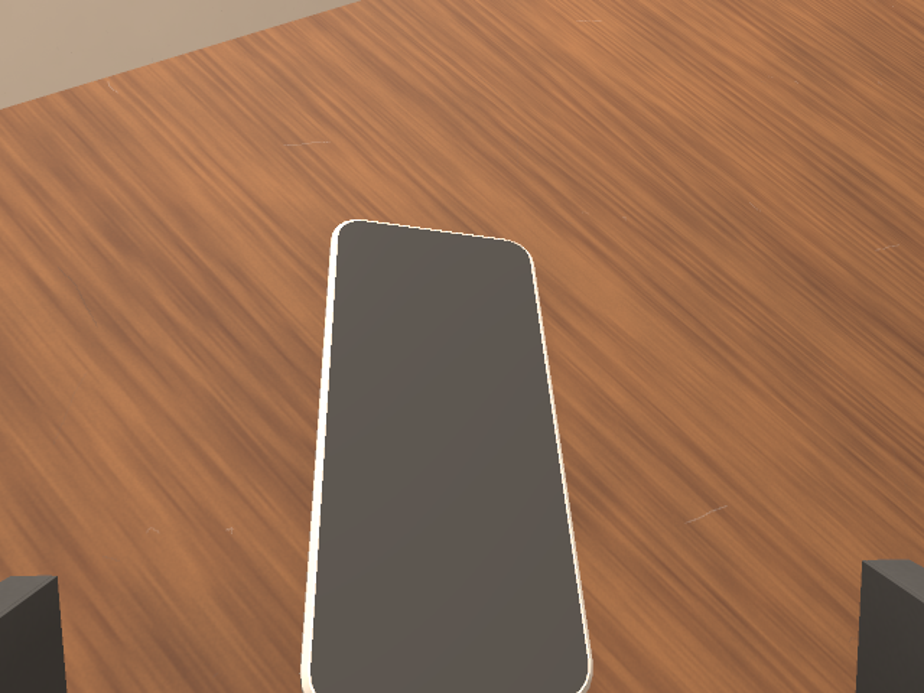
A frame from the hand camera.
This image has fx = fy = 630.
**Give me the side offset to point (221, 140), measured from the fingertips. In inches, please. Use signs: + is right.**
-3.4

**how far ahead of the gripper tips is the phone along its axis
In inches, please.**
3.5

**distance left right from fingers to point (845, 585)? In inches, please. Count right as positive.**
+4.8

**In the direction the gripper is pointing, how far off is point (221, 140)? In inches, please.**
6.1

